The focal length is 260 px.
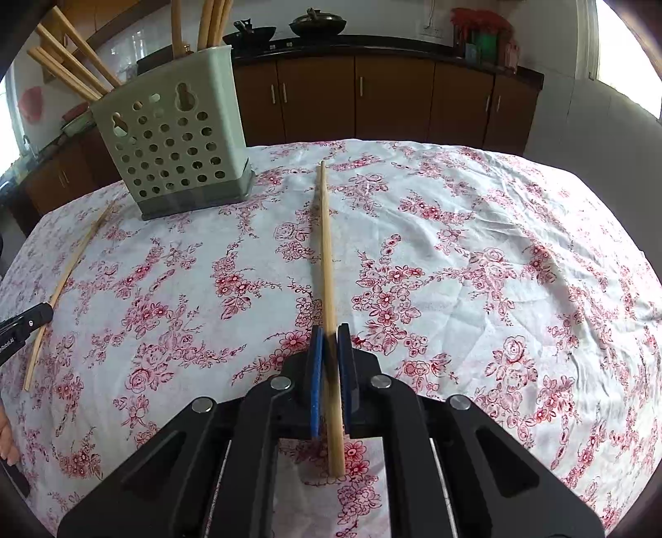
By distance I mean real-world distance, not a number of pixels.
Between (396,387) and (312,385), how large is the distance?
0.028m

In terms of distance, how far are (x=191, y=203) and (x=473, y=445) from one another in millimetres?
262

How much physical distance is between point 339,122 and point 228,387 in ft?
4.451

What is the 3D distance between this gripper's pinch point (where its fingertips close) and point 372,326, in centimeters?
2.3

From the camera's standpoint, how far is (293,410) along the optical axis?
7.1cm

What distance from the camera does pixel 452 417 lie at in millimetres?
59

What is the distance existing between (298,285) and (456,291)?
0.326 feet

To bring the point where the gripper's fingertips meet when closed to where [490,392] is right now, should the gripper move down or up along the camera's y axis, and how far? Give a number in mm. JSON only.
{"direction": "down", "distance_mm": 28}

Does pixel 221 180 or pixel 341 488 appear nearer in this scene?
pixel 341 488

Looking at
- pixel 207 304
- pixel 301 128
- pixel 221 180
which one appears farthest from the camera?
pixel 301 128

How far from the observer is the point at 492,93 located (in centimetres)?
95.8

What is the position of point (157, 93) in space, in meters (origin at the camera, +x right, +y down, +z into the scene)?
(-0.132, -0.134, 0.125)

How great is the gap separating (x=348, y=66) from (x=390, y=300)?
1277 mm

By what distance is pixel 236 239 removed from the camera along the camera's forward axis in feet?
0.613

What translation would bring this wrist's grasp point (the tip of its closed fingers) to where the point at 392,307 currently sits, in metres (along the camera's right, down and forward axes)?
(0.034, -0.014, 0.013)

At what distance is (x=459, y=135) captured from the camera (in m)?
1.202

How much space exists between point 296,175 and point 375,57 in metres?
1.161

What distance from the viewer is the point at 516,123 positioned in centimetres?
106.4

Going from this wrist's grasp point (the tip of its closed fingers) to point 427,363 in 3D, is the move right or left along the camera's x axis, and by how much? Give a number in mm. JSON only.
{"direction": "right", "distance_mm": 48}

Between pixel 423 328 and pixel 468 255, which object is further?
pixel 468 255

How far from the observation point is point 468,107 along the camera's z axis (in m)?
1.057

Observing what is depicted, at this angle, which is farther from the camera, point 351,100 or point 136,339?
point 351,100

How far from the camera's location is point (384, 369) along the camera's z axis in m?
0.118

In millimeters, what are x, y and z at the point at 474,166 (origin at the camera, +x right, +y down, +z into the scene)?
(182, -129, 267)

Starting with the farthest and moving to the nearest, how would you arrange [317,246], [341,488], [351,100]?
1. [351,100]
2. [317,246]
3. [341,488]

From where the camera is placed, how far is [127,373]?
112 millimetres

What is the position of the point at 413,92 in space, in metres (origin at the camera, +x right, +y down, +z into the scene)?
(0.424, -0.910, 1.035)
